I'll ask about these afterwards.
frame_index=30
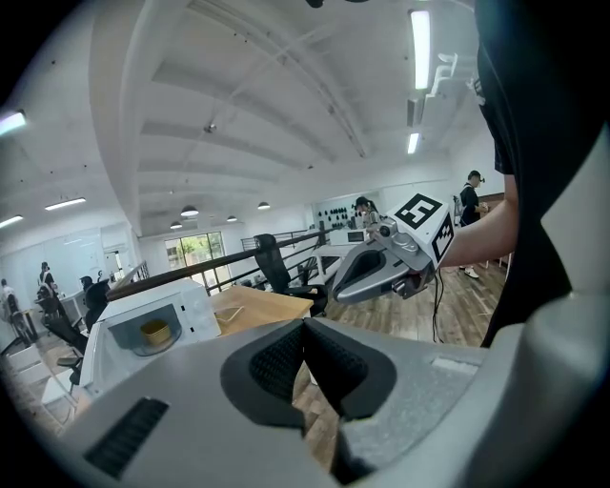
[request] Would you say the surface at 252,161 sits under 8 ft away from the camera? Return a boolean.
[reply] False
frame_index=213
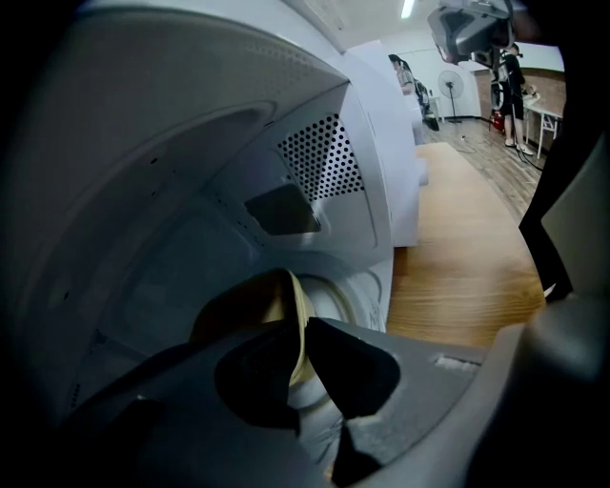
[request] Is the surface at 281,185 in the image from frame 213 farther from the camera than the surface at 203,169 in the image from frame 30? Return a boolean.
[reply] False
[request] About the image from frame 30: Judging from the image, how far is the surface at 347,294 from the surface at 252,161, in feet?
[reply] Roughly 16.9 ft
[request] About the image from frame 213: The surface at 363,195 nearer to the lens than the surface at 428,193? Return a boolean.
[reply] True
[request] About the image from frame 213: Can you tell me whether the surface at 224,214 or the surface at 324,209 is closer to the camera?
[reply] The surface at 324,209
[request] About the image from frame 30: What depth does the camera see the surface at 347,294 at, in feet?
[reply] Roughly 0.6 ft
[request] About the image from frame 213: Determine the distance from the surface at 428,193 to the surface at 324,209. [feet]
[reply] Roughly 0.9 ft
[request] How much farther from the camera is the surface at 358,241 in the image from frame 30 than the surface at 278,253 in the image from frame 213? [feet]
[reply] 6.5 ft
